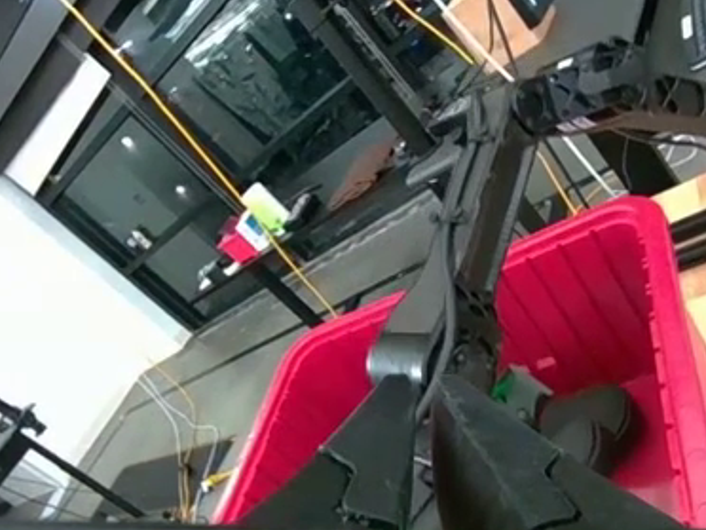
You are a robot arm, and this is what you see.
Input: the spot at [631, 468] or the spot at [74, 320] nearer to camera
Output: the spot at [631, 468]
Input: the spot at [228, 403] or the spot at [705, 76] nearer to camera
Output: the spot at [705, 76]
Input: the spot at [31, 162] or the spot at [517, 101] nearer to camera
Output: the spot at [517, 101]
Input: How far does the camera sit from the spot at [526, 149]? A rough figure will do.
Output: 43 cm
